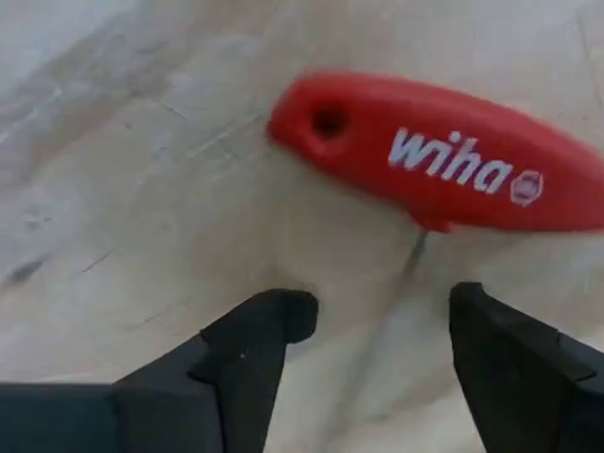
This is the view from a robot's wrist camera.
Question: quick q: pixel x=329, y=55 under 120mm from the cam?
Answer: yes

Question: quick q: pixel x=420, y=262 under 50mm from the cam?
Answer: no

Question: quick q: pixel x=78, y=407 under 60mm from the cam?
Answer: yes

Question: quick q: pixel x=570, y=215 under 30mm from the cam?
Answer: no

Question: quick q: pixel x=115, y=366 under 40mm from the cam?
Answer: no

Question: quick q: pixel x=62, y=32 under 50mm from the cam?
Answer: no

